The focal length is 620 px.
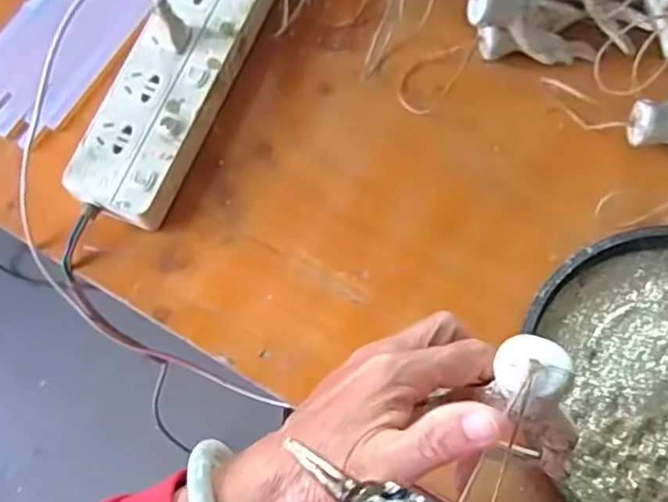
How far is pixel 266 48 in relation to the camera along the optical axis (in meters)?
0.540

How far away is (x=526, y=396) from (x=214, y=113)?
0.361 metres

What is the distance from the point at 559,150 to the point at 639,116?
0.059 m

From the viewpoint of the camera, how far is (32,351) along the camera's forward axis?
106.9 cm

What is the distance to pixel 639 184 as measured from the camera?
1.560ft

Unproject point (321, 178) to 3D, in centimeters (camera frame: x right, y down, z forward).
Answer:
(-0.8, -5.1, 49.3)

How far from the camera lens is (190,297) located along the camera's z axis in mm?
460

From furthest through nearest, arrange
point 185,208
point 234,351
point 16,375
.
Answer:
point 16,375, point 185,208, point 234,351

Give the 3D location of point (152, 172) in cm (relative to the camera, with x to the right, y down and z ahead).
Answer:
(-12.7, -5.0, 46.3)

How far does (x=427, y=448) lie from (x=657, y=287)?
302 millimetres

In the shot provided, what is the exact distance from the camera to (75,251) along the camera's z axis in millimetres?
469

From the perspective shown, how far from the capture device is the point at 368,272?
459mm

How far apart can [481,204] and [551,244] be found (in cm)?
6.1

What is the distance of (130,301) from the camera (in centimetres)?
45.8

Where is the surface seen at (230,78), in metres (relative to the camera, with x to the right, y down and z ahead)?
(-0.078, -0.128, 0.521)

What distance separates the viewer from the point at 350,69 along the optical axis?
530mm

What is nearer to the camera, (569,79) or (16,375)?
(569,79)

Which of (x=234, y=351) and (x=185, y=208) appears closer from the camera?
(x=234, y=351)

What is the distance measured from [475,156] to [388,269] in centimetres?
11.7

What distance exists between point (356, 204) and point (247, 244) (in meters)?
0.087

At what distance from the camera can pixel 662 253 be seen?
0.454 m

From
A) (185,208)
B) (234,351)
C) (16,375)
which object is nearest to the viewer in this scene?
(234,351)
